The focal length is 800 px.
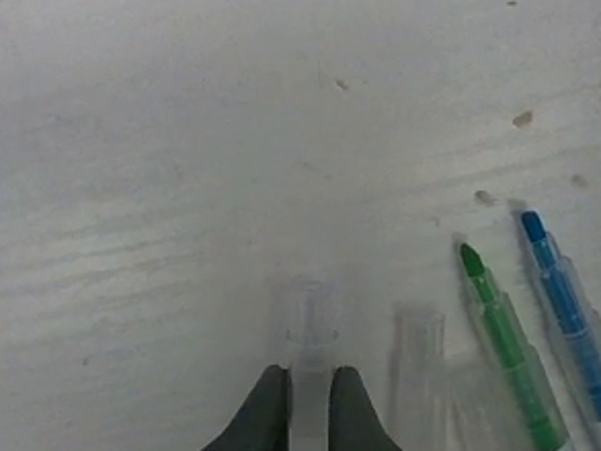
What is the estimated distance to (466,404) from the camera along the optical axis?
0.157 m

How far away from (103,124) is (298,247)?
0.041m

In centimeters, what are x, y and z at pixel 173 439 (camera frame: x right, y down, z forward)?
(-2.6, 4.3, 16.0)

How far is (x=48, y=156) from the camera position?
146mm

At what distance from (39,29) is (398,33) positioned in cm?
6.1

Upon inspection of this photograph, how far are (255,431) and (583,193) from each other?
7.7 cm

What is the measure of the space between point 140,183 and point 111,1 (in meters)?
0.031

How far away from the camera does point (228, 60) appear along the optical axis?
0.463ft

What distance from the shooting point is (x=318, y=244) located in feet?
0.490

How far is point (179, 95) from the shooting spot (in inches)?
5.62

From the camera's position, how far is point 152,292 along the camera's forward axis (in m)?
0.152

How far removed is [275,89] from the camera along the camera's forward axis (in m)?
0.142

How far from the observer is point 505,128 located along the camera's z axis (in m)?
0.143

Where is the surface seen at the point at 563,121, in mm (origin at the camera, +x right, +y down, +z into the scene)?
(47, -19, 143)
